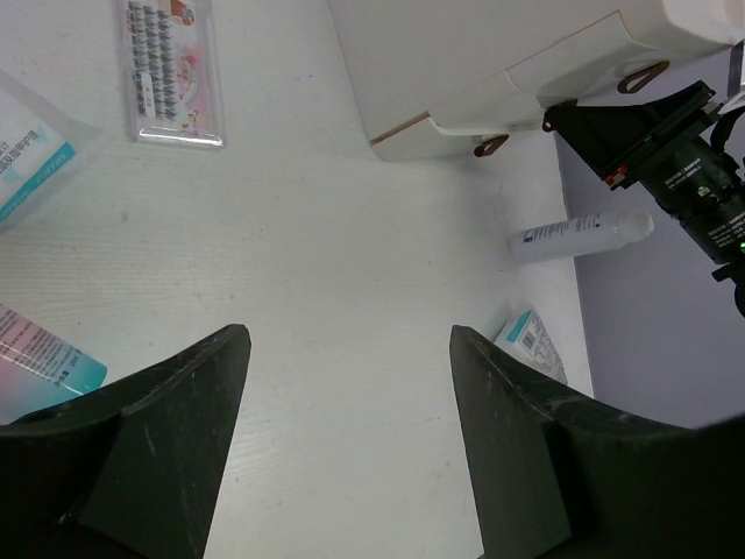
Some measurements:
forward gap from the jaw tips along the gripper's axis to the white tube ... 0.270 metres.
end effector lateral offset to the white tube ... 0.269 metres to the right.
